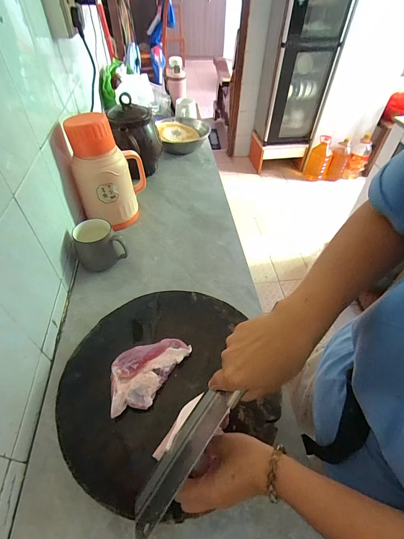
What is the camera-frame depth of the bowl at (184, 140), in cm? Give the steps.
Edges: (157, 131), (210, 131)
Real size across the view: about 20.0 cm
Size in pixels = 210 - 157 = 53 px
Focal length: about 280 px
Distance = focal length * real size / size in pixels = 280 * 20.0 / 53 = 105.7 cm
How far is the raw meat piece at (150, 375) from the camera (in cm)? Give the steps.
Edges: (172, 338), (112, 418)
Real size across the view: about 15.5 cm
Size in pixels = sqrt((172 - 112)^2 + (418 - 338)^2) = 100 px
Distance = focal length * real size / size in pixels = 280 * 15.5 / 100 = 43.4 cm
